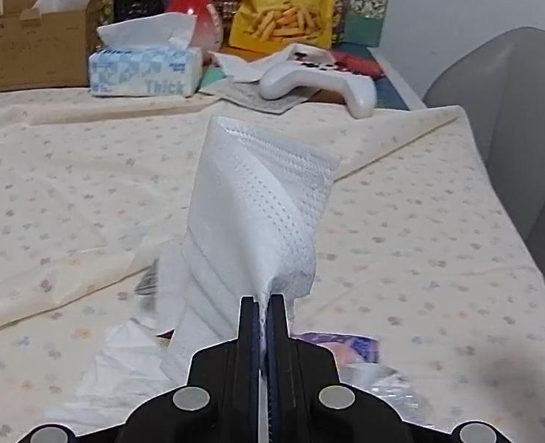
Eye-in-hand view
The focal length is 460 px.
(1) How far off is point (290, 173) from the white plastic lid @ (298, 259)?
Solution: This image doesn't seem to have a white plastic lid in it.
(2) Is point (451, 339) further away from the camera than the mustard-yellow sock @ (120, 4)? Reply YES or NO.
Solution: The camera can't see the mustard-yellow sock from here.
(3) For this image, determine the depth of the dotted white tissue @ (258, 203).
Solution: 13.8 centimetres
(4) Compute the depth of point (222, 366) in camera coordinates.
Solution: 9.3 centimetres
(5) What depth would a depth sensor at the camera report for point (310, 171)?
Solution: 15.0 centimetres
